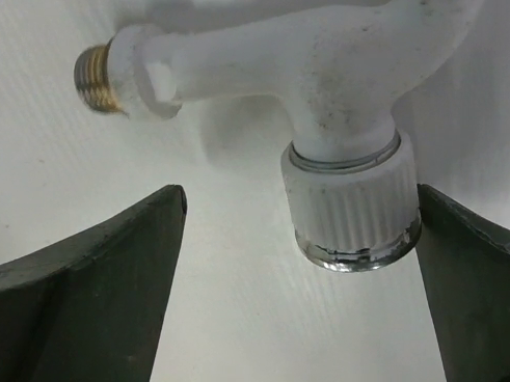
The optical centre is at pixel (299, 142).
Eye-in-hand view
Input: Taking the point where the gripper's fingers meet when closed as the origin, give the x, y, z location of the brass threaded stub in m along the camera axes, x right, y down, z forward.
Output: [-0.059, -0.036, -0.022]
Input: I'm trying to figure out where the white spout is compared to the tips of the gripper fingers. Can you give me x, y, z in m? The axes follow the camera: x right, y down, z forward.
Output: [0.010, -0.036, -0.046]
